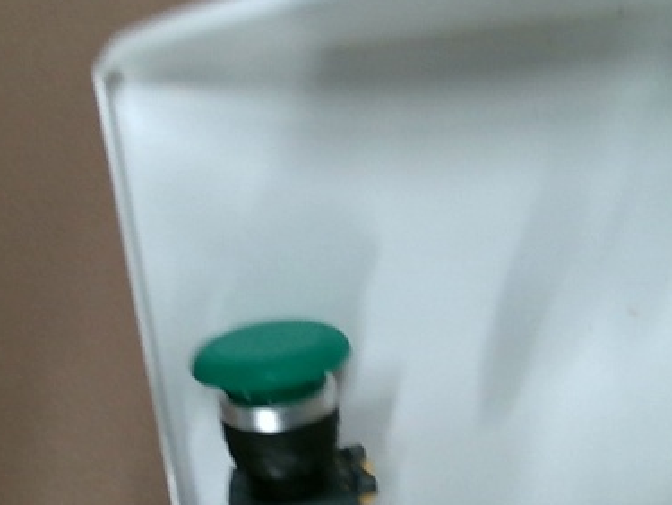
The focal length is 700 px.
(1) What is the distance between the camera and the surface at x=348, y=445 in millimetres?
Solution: approximately 263 mm
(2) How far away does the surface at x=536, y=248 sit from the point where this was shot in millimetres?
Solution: approximately 260 mm
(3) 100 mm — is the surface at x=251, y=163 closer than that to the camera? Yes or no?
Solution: no
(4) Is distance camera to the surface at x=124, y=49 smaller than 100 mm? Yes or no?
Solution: no
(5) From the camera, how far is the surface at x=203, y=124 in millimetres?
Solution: approximately 246 mm
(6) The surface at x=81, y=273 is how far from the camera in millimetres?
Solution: approximately 261 mm
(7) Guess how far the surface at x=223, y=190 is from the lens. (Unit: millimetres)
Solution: approximately 250 mm
